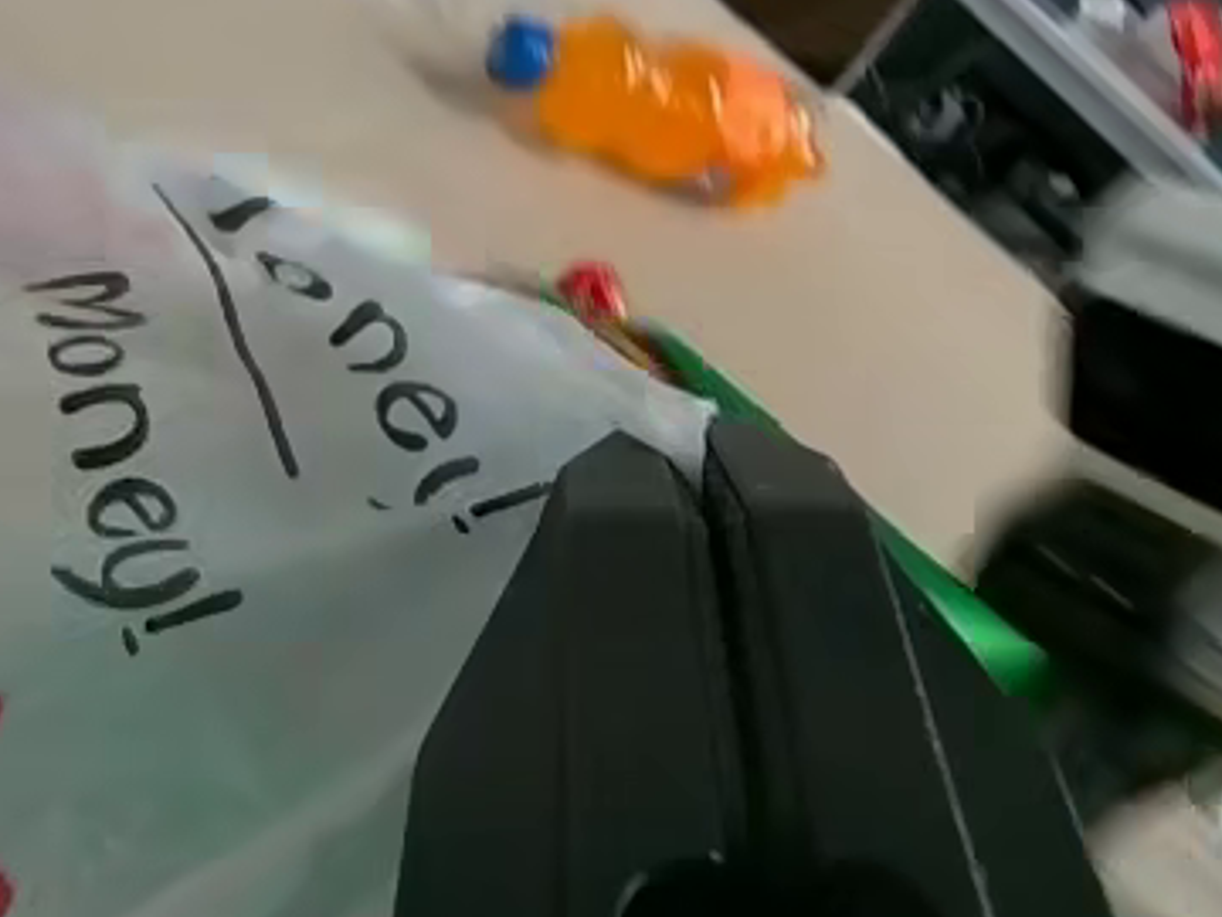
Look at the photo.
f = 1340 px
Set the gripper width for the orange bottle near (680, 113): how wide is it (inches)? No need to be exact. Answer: About 2 inches.
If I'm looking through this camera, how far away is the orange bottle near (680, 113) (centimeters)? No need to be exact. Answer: About 50 centimeters.
